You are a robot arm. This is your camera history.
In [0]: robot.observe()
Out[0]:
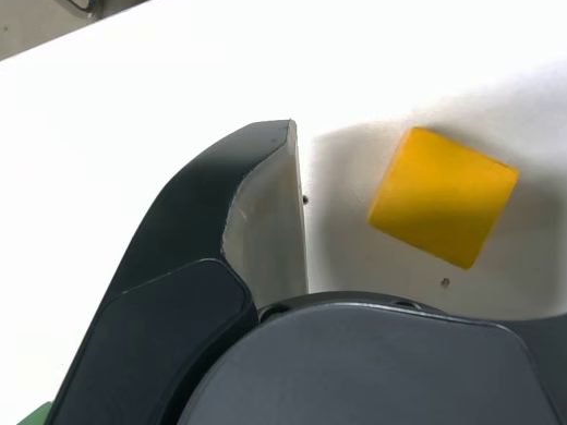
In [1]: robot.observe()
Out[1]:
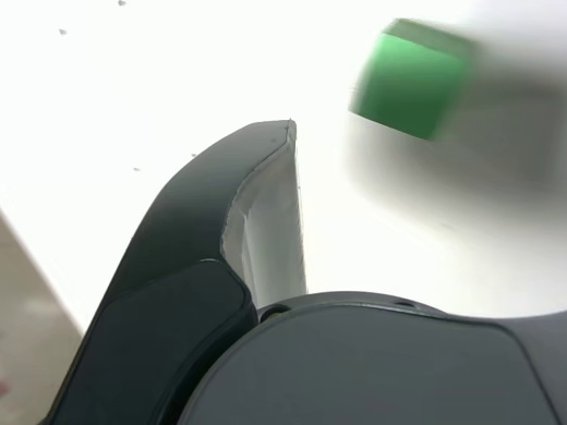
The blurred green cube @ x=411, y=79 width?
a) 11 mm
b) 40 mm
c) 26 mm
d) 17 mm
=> b
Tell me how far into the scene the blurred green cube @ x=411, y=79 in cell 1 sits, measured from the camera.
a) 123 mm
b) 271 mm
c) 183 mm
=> c
